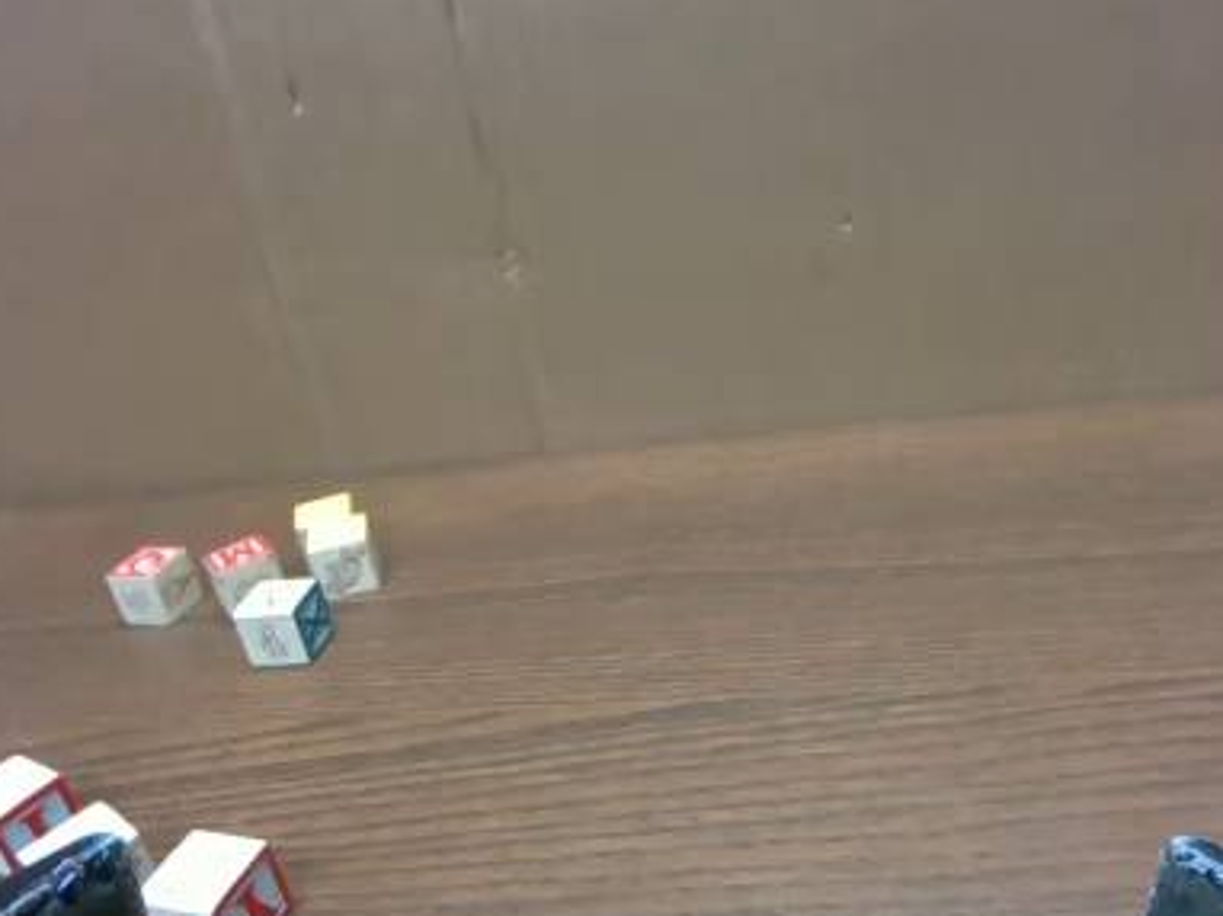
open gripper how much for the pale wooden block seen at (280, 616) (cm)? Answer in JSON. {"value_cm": 4.1}
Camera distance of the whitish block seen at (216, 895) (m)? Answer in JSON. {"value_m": 0.316}
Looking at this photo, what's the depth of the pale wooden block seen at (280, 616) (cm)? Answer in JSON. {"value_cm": 46.7}
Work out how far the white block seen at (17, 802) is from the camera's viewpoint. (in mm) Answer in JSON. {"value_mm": 373}
